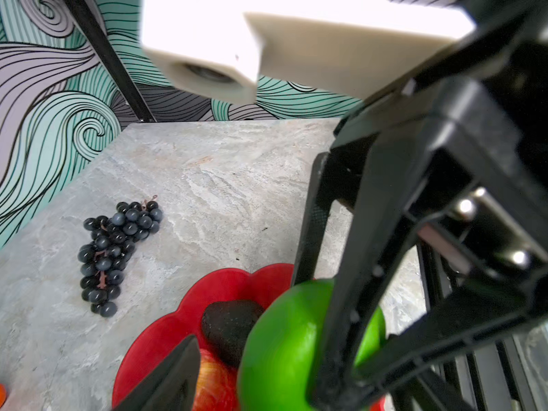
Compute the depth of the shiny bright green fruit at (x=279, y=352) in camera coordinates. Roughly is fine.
7cm
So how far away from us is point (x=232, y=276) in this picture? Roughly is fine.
27cm
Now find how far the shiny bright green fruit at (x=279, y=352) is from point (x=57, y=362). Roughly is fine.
38cm
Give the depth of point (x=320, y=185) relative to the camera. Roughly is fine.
11cm
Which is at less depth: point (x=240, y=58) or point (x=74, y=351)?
point (x=240, y=58)
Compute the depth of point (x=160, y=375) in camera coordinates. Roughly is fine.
7cm
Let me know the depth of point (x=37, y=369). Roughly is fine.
30cm
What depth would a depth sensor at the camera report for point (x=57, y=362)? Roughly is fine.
30cm
